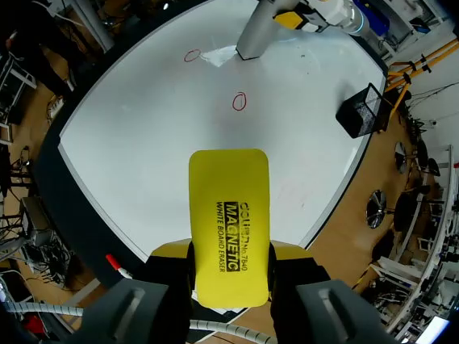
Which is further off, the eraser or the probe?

The probe

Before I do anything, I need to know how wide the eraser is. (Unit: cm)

About 4 cm

